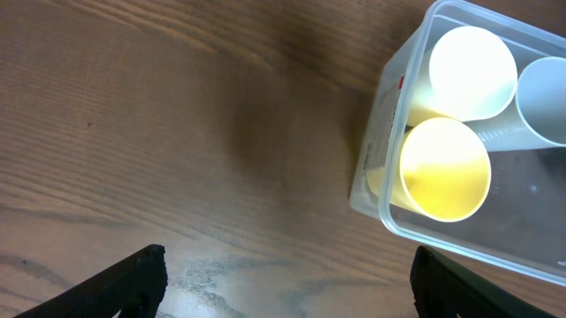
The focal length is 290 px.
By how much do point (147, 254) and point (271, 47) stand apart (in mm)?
258

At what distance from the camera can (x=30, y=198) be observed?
0.827ft

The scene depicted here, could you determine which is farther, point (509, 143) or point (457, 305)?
point (509, 143)

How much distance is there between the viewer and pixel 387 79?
27.2 cm

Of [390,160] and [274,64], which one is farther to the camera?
[274,64]

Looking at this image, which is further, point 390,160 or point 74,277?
point 74,277

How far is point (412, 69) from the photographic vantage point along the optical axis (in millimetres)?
205

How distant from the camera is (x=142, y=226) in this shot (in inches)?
10.33

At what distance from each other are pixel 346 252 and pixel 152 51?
0.276 metres

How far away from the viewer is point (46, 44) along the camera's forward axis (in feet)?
0.879

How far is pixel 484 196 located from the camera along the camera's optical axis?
0.222 m

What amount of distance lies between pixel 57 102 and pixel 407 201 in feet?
1.036

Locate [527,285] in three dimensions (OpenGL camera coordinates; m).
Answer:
(0.262, -0.137, -0.308)

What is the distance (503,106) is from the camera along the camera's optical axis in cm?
22.4

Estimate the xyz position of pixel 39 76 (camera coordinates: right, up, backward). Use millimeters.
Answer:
(-229, 77, -264)

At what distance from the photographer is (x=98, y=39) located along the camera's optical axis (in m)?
0.275

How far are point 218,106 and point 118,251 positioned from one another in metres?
0.162
